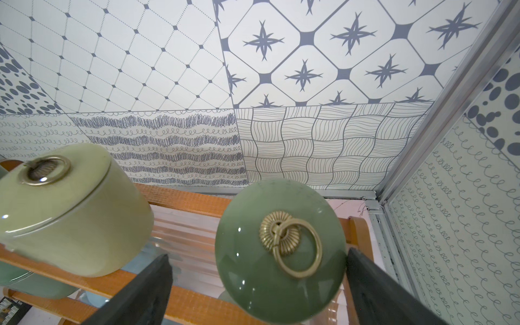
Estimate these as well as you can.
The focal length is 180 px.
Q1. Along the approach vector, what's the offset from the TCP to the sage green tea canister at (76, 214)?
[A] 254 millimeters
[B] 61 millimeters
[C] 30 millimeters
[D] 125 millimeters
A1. C

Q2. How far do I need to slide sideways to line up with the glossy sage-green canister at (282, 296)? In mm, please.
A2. 11 millimeters right

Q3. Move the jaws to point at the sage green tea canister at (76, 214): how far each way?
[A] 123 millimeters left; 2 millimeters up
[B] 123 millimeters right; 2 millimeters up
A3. A

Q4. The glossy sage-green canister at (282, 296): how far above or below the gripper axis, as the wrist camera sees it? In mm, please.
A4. 2 millimeters down

